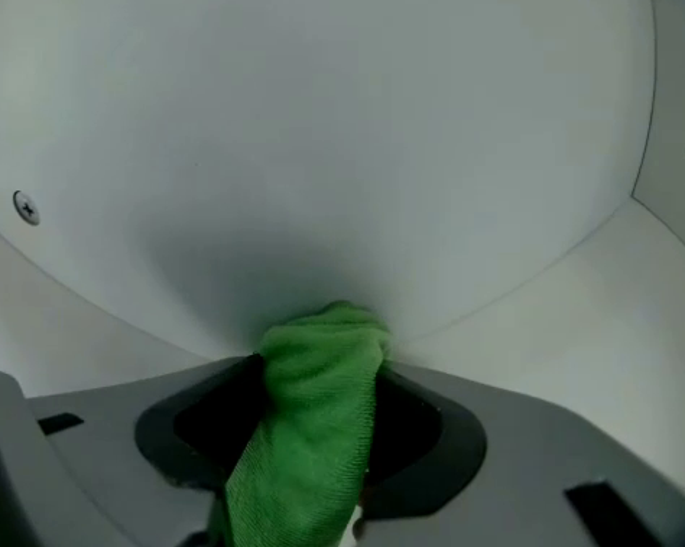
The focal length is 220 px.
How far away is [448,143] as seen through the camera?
0.06m

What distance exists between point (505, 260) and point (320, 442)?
0.406ft

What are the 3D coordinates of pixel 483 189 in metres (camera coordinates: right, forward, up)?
(0.056, 0.076, 0.031)

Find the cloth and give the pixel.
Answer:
(309, 468)

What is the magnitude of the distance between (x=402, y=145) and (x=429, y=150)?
0.01 metres

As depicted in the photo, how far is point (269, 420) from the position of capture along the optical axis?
3.38 inches

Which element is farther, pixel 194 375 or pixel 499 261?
pixel 499 261

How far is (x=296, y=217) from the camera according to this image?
7.3cm

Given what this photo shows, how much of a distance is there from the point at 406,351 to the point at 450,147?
0.388 ft

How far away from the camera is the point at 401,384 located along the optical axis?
0.07 m

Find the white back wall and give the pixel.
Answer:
(285, 107)

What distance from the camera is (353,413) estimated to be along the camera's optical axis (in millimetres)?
79

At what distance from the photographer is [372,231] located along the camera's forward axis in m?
0.08

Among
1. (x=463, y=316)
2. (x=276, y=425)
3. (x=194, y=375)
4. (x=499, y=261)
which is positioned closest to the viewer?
(x=194, y=375)

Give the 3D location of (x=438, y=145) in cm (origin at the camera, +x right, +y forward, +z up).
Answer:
(3.3, 6.4, 4.2)

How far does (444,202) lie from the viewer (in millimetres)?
77

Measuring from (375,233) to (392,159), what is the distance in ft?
0.09

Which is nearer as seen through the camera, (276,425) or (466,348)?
(276,425)

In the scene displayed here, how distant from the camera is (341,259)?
3.44 inches
